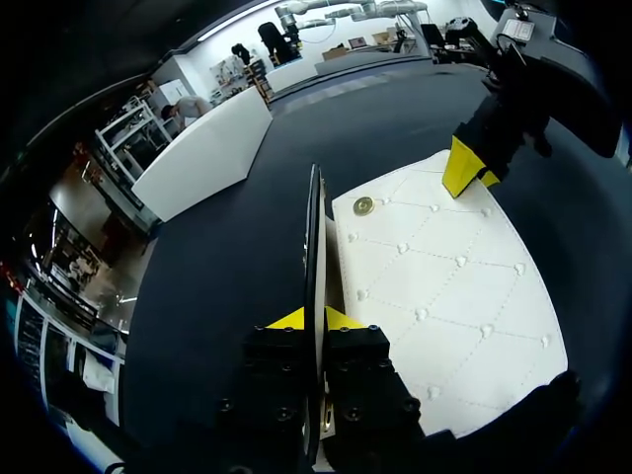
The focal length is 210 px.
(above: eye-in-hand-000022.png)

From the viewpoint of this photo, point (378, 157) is 11.5in away.
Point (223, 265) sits 10.8in from the camera.
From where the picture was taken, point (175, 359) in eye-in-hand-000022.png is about 7.9in away.
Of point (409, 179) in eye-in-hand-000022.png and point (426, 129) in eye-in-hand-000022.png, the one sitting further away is point (426, 129) in eye-in-hand-000022.png.
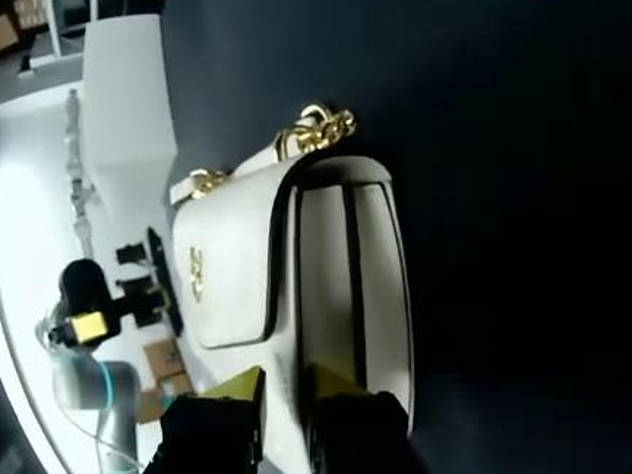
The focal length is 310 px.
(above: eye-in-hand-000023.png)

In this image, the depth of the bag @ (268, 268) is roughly 4.0in.
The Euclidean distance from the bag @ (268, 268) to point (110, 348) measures 107.9in.
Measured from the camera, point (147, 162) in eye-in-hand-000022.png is 96.0in away.
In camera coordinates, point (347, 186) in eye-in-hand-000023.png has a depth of 4.7in.
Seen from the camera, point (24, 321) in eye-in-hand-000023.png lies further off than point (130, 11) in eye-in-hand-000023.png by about 16.7in.
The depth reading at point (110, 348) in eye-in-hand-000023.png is 81.0in.
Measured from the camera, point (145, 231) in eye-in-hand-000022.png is 103.2in away.
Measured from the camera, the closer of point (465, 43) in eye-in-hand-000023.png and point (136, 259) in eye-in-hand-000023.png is point (465, 43) in eye-in-hand-000023.png.
